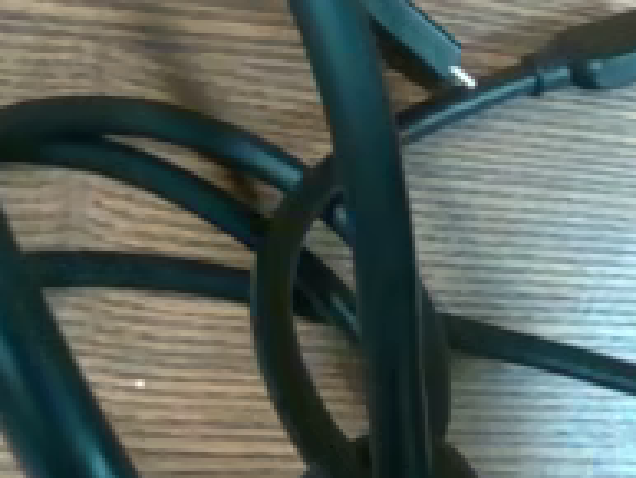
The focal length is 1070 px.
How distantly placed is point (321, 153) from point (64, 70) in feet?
0.14

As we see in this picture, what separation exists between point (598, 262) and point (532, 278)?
1.5 cm

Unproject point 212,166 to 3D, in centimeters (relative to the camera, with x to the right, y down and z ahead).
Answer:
(-1.7, -1.1, 17.3)

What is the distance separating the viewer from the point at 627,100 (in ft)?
0.66

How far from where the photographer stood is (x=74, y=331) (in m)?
0.17

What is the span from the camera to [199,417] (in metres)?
0.17

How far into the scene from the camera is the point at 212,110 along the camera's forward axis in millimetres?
173

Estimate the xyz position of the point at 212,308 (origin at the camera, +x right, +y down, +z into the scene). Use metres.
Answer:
(-0.017, 0.011, 0.175)

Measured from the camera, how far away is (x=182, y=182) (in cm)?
16.7

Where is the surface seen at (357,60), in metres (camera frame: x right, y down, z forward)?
(0.003, -0.014, 0.088)

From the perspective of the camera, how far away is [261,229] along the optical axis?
171 millimetres

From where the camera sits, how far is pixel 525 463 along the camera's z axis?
0.20 m

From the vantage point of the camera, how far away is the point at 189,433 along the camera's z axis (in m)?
0.17

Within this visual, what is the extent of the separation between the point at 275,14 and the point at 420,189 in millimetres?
38

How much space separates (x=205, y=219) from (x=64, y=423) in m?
0.10

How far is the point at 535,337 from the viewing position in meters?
0.19
